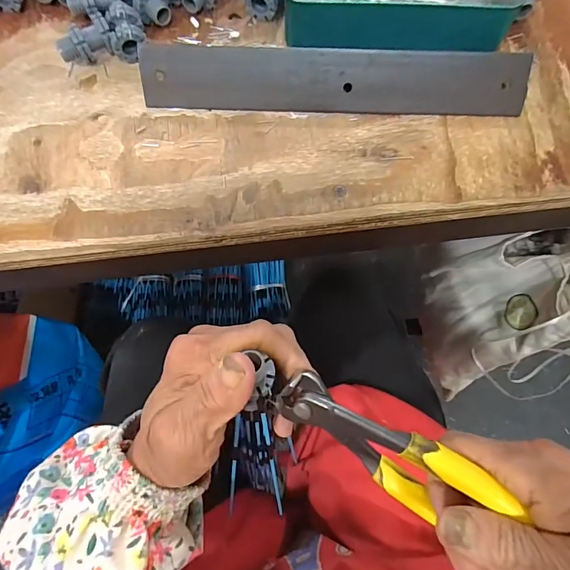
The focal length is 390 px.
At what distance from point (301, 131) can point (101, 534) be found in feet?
0.87

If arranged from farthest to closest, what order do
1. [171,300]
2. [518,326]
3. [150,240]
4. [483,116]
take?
[171,300], [518,326], [483,116], [150,240]

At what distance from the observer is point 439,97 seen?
261 millimetres

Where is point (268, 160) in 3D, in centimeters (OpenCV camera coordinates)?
(-1.1, -8.2, 25.8)

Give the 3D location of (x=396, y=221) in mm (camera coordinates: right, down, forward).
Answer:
(72, -41, 252)

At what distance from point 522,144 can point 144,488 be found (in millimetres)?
308

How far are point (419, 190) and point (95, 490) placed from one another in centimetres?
25.6

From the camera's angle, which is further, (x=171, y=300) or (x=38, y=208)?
(x=171, y=300)

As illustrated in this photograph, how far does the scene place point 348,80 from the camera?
0.26 meters

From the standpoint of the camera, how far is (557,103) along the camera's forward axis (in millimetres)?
268

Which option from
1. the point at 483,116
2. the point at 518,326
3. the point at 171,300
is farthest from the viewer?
the point at 171,300

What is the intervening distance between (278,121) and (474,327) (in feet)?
1.59

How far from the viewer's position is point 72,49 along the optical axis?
26.5 cm

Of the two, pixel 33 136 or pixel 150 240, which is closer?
pixel 150 240

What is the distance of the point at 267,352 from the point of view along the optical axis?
0.20 metres

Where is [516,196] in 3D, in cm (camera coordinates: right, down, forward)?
(14.4, -5.5, 24.5)

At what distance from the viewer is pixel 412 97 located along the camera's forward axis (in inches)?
10.34

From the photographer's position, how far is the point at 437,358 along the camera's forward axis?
69.0 centimetres

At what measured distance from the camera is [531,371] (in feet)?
2.07

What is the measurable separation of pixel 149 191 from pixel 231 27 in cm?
14.4

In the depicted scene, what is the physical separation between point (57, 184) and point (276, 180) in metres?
0.14

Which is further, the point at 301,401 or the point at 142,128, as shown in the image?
the point at 142,128

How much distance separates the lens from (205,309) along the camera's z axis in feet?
3.04
